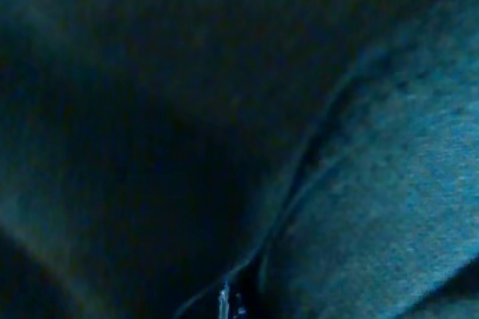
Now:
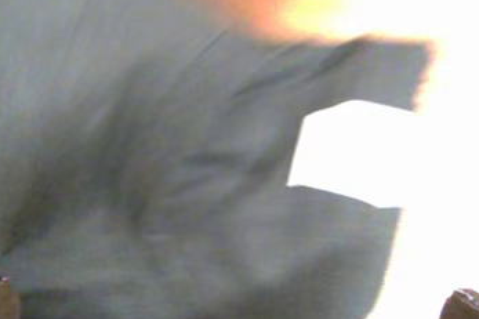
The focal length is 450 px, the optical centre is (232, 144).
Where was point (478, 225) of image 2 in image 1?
out of view
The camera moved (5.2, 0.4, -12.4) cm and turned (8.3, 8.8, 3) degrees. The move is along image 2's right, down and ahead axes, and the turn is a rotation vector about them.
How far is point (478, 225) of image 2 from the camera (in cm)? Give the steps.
Same point in image 1: out of view, so can't triangulate
Depth ≈ 32.7 cm
